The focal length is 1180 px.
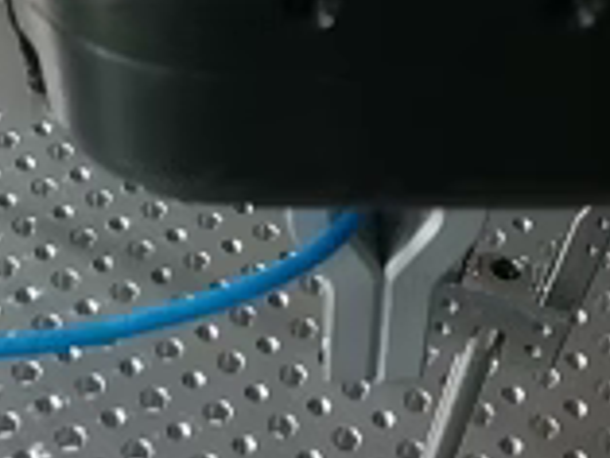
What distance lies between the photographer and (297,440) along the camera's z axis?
0.352m

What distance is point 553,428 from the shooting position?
14.52 inches

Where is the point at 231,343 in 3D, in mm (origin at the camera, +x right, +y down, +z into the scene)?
(-24, 37, 374)

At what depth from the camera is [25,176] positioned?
0.418 metres

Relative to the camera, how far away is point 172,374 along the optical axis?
14.31 inches

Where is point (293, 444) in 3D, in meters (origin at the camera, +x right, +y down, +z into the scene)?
(-0.003, 0.064, 0.350)

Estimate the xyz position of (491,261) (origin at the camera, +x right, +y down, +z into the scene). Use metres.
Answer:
(0.038, 0.007, 0.239)

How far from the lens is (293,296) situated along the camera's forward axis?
393 millimetres

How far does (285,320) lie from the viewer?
385mm

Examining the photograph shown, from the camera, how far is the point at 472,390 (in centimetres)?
26.4

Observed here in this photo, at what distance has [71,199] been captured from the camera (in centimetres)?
41.3

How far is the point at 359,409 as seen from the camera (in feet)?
1.190
